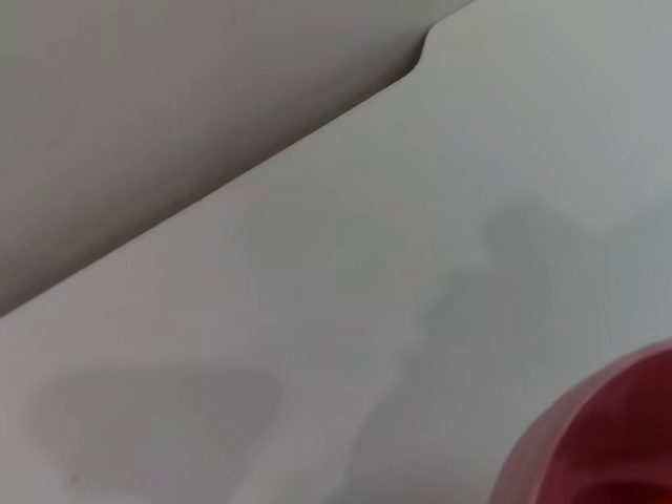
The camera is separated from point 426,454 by 279 millimeters.
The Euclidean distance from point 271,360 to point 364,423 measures 52 millimeters.
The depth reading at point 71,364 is 290 millimeters.
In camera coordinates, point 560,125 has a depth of 401 millimeters.
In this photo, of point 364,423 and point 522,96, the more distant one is point 522,96.
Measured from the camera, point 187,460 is 270 millimeters away.
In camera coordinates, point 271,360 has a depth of 298 millimeters.
